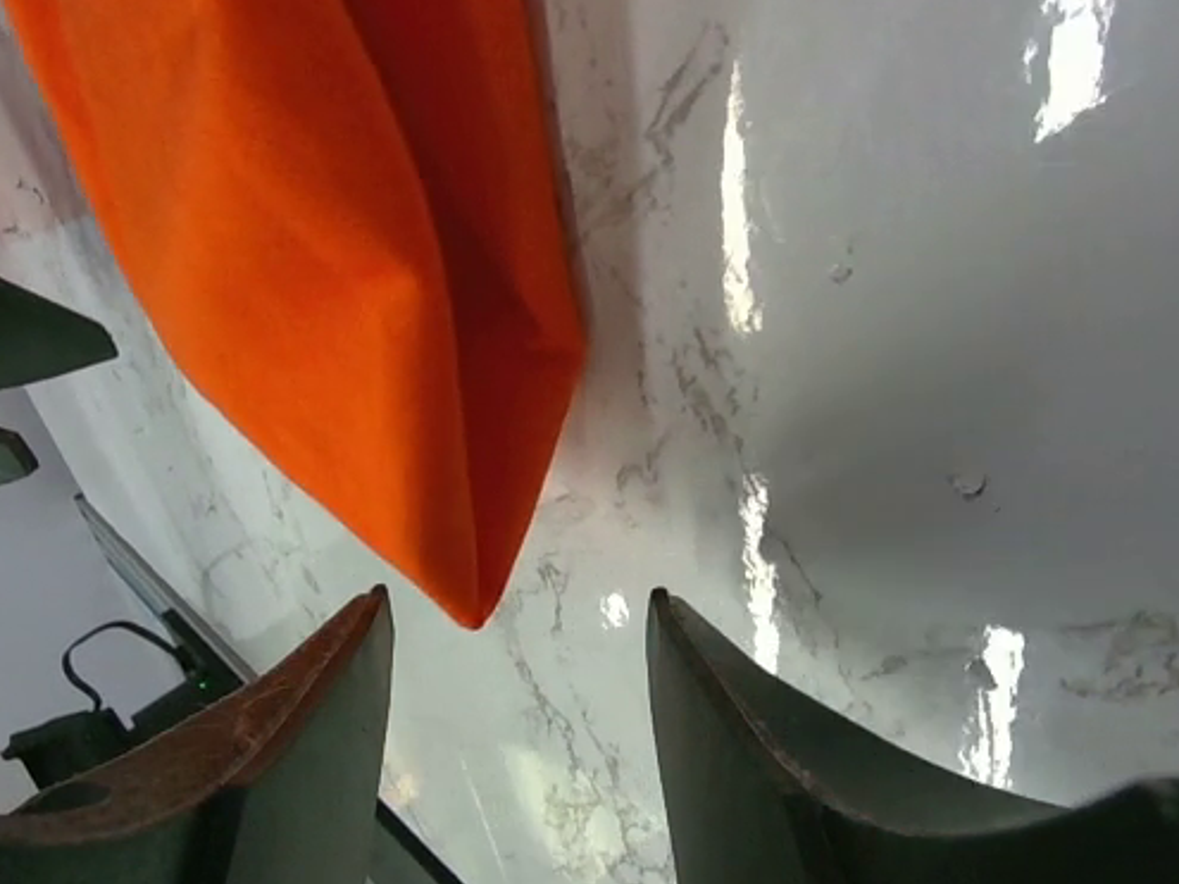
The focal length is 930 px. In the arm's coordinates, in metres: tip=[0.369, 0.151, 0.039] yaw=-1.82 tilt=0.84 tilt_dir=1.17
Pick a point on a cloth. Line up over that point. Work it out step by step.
Cloth: at (291, 96)
Spot straight below the gripper: (648, 522)
Gap right in the picture ≈ -0.036 m
Gap up in the picture ≈ 0.073 m
Picture right, in the arm's axes = (cos(yaw), sin(yaw)) = (cos(-1.82), sin(-1.82)) = (-0.247, -0.969)
Picture up, in the arm's axes = (-sin(yaw), cos(yaw)) = (0.969, -0.247)
Move = gap right × picture right + gap up × picture up = -0.036 × (-0.247, -0.969) + 0.073 × (0.969, -0.247) = (0.080, 0.017) m
Goal = tip + move = (0.369, 0.151) + (0.080, 0.017) = (0.449, 0.168) m
Length of the move = √(0.080² + 0.017²) = 0.082 m
Lined up to begin with (within 0.02 m)? 0.082 ≥ 0.02, so no
